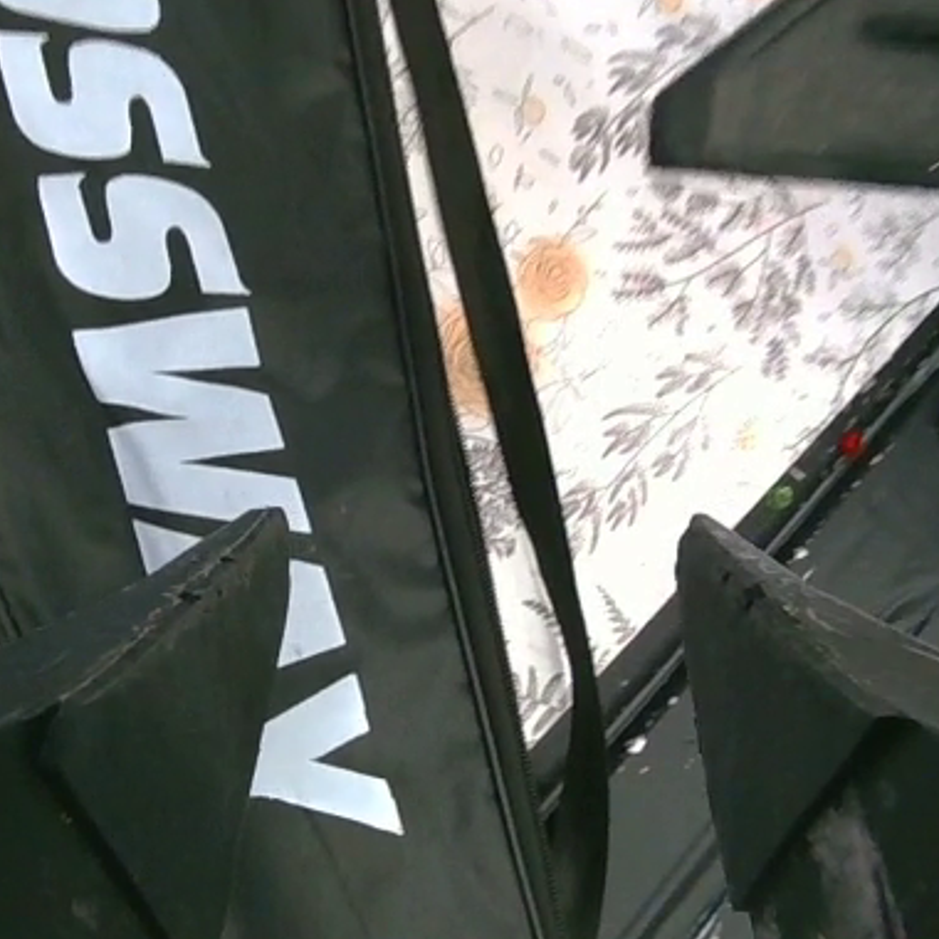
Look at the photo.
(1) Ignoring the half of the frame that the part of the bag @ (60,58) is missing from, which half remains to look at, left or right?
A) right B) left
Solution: B) left
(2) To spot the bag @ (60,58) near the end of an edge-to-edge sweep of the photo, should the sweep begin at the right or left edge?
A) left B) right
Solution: B) right
